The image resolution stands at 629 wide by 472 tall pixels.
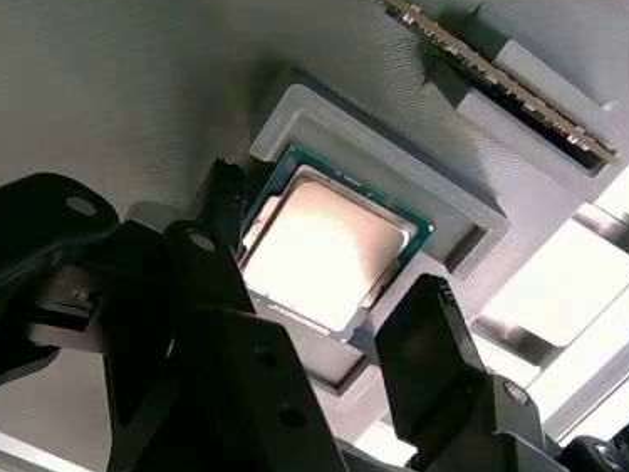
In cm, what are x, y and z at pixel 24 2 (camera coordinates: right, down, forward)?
(-5.9, -4.7, 13.5)

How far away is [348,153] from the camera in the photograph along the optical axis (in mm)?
141

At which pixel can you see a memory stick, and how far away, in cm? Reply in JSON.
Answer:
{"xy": [445, 37], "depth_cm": 11.6}

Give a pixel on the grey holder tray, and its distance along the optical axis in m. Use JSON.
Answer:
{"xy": [465, 212], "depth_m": 0.148}

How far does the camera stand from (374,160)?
14.2 cm

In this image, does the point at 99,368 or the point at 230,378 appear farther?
the point at 99,368

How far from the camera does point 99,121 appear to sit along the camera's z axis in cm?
14.6

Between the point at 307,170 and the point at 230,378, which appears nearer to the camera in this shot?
the point at 230,378

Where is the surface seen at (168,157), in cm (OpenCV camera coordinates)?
(-3.3, -1.8, 15.0)

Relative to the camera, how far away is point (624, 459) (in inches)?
4.46

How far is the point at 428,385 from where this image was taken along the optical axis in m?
0.131

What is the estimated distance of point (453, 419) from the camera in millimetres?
120

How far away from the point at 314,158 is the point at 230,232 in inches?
1.09

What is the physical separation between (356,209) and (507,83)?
40 mm

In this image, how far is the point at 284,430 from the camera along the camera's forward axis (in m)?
0.075

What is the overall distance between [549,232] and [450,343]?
0.049 m

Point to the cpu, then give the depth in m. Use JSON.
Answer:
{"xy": [327, 249], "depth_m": 0.147}

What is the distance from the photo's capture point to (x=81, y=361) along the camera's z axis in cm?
17.6

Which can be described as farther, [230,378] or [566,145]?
[566,145]
